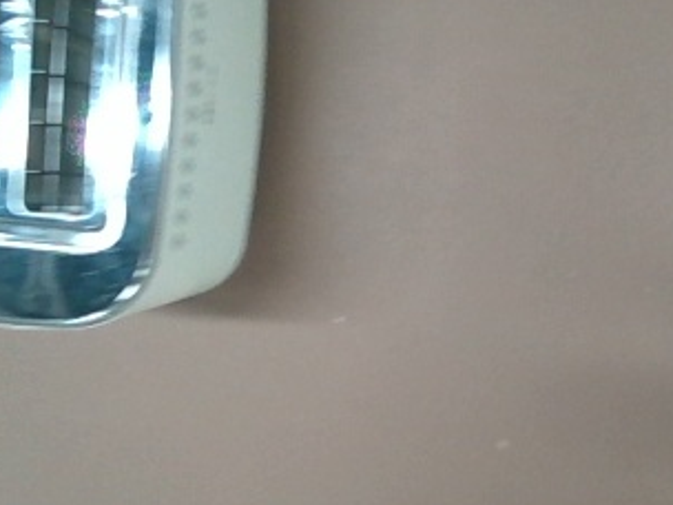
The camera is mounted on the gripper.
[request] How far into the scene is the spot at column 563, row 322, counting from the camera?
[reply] About 22.2 inches.
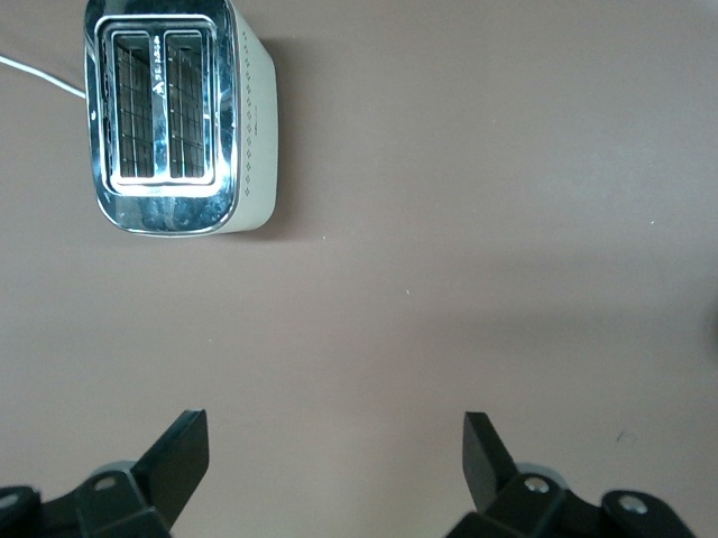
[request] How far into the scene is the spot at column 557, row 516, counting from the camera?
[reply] About 3.8 inches.
